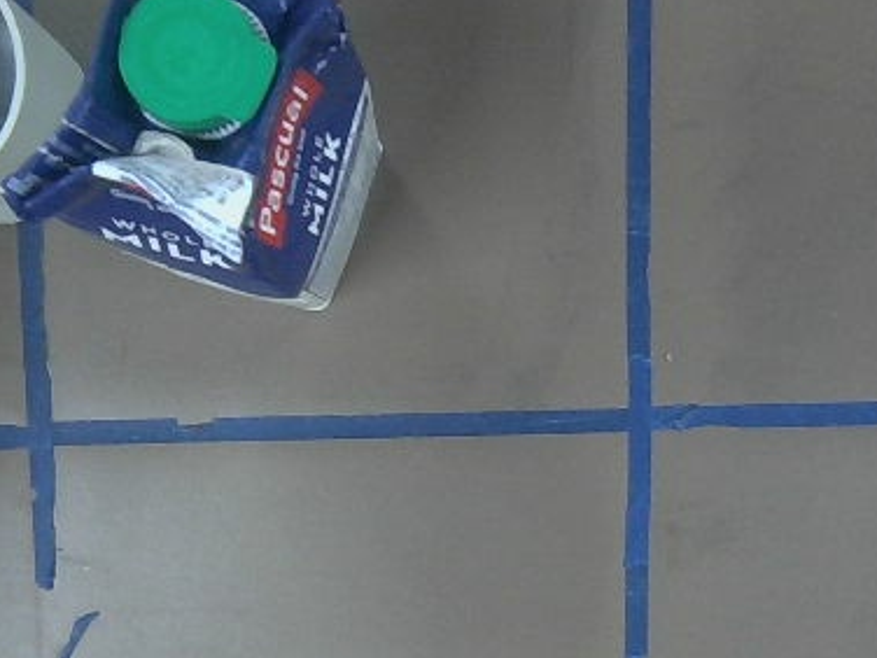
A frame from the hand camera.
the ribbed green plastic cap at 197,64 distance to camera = 24.2 centimeters
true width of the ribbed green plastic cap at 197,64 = 3.5 centimeters
